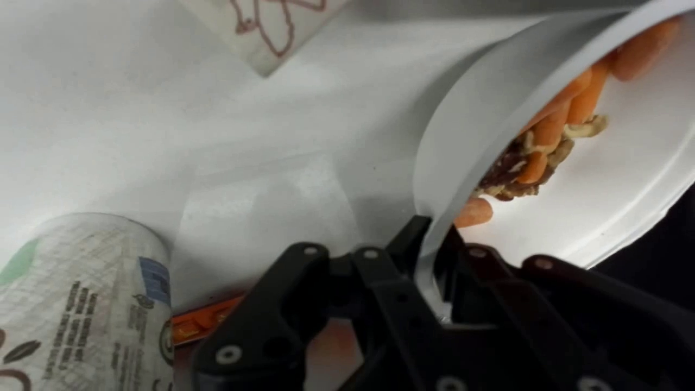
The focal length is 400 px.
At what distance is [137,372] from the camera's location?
13.2cm

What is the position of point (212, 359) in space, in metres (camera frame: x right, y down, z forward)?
(-0.029, 0.034, 0.083)

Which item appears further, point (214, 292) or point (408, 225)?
point (214, 292)

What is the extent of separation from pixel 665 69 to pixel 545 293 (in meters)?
0.13

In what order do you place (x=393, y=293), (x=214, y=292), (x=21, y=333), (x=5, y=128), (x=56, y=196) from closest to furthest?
(x=393, y=293) < (x=21, y=333) < (x=5, y=128) < (x=56, y=196) < (x=214, y=292)

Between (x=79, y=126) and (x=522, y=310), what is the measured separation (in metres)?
0.16

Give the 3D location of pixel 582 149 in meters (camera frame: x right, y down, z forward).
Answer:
(0.128, -0.026, 0.219)

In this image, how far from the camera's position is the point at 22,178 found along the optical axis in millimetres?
156

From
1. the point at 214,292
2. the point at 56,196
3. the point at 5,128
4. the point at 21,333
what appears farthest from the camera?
the point at 214,292

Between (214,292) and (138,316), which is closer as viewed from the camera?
(138,316)

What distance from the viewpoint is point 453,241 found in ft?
0.46

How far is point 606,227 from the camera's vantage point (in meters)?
0.24

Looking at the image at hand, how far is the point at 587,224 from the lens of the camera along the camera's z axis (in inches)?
9.40

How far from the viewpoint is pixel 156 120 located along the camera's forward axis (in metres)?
0.16

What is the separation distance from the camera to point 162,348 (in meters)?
0.15

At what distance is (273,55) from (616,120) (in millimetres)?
189

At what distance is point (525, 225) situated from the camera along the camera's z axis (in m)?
0.24

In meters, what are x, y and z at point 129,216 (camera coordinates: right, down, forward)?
(-0.100, 0.009, 0.181)

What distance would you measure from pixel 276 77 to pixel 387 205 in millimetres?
96

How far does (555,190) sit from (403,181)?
0.10 m

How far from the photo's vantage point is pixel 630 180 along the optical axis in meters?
0.22

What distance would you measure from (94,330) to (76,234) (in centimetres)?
5.1

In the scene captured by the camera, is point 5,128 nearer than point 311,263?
No
